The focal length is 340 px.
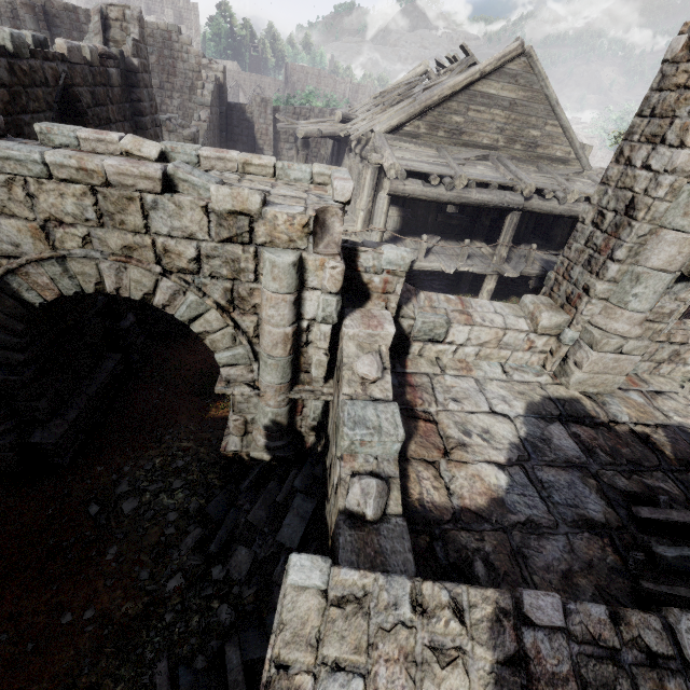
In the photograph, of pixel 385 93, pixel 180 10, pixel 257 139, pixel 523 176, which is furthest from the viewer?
pixel 180 10

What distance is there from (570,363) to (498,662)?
569cm

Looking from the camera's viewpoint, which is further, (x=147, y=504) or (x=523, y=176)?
(x=523, y=176)

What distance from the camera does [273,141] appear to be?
86.1 feet

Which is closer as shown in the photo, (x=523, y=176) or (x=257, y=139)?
(x=523, y=176)

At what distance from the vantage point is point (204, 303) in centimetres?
465

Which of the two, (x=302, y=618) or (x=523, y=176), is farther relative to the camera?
(x=523, y=176)

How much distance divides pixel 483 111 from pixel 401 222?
14.4ft

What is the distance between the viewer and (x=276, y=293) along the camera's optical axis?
4.46m

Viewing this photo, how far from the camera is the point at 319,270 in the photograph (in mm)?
4531

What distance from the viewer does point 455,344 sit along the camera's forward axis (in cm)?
675

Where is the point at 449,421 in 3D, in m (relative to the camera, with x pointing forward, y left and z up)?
(5.48, -1.65, -1.21)

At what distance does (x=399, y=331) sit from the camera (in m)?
6.50

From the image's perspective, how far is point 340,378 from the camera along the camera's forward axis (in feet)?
16.3

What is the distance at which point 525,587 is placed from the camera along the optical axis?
3646mm

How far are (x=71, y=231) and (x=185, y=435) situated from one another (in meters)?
4.34

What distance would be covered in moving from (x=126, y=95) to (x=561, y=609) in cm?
1448

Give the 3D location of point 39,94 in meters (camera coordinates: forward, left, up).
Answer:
(6.60, 5.85, 4.80)

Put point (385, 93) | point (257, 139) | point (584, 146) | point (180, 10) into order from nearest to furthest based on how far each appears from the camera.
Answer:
point (584, 146) < point (385, 93) < point (257, 139) < point (180, 10)

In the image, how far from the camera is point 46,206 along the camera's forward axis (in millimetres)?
3885

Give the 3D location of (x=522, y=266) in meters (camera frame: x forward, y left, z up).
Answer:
(12.22, -6.28, 2.77)

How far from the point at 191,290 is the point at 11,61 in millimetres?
5688

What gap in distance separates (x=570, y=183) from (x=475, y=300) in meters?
8.90
